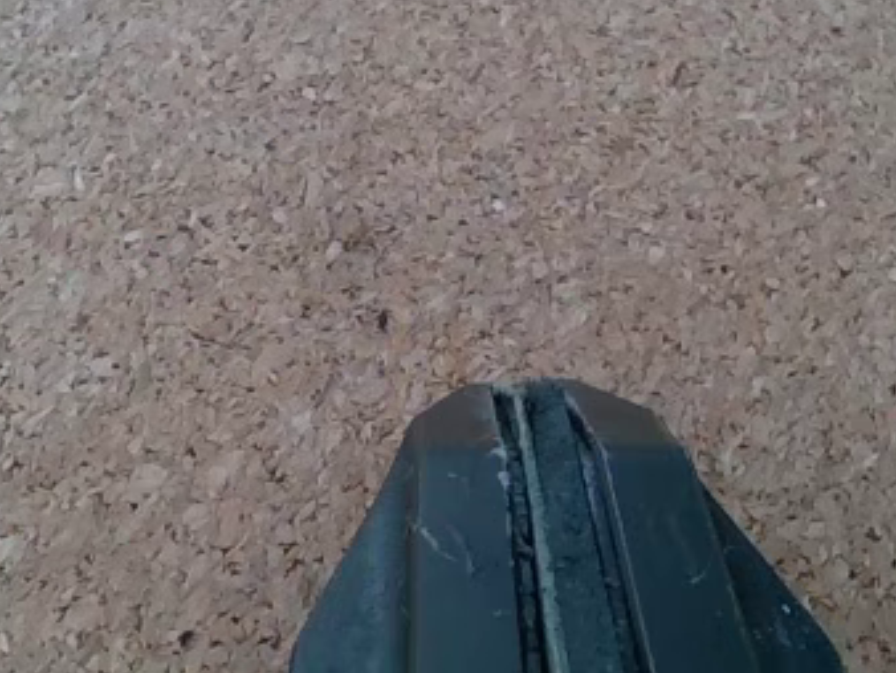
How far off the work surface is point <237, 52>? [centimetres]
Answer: 0.0 cm
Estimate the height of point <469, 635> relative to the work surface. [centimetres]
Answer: 3.6 cm
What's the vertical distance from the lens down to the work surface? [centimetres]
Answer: 10.0 cm
